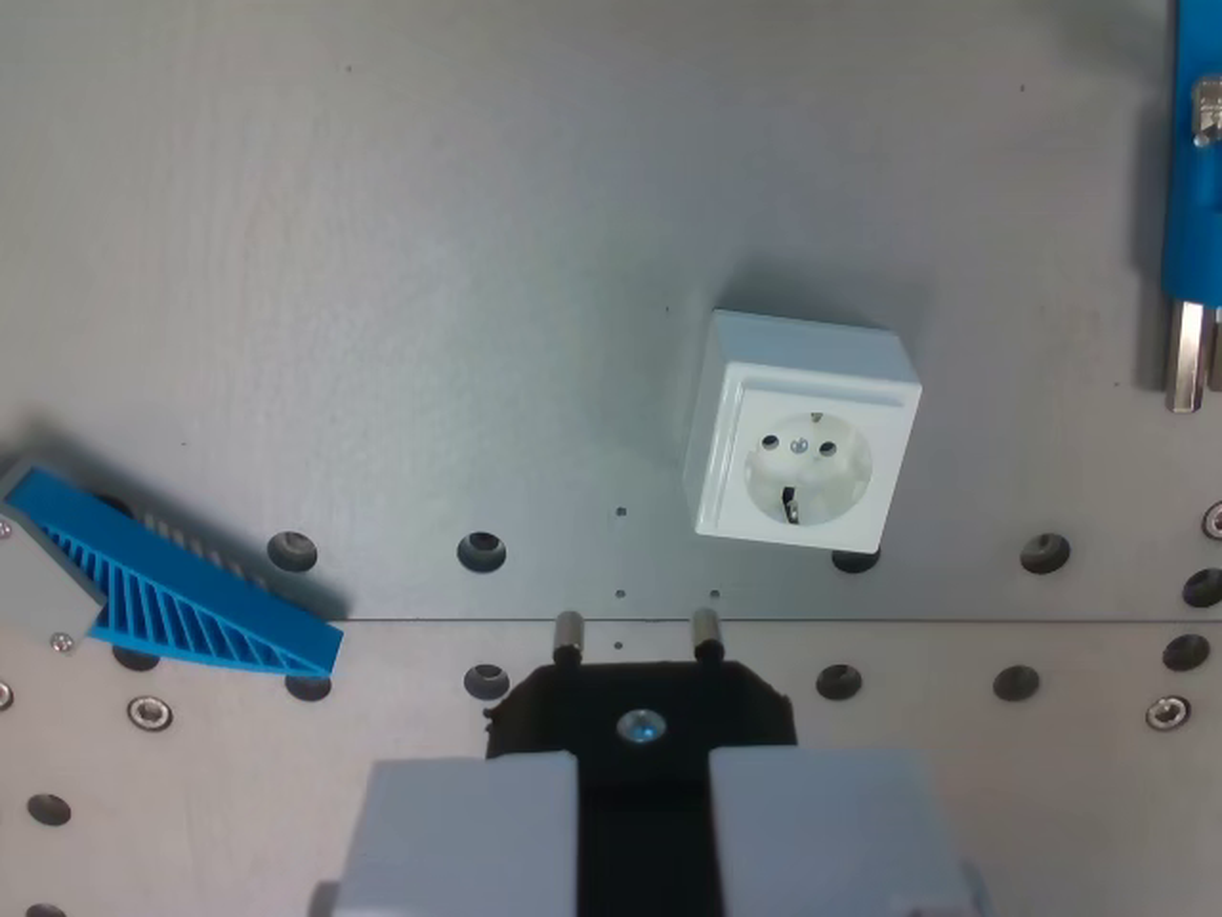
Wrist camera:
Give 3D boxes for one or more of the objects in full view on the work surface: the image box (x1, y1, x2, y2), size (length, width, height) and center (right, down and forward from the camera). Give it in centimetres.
white power socket: [684, 311, 920, 552], [6.5, 6.3, 5.0], [5.9, -1.1, 38.4] cm

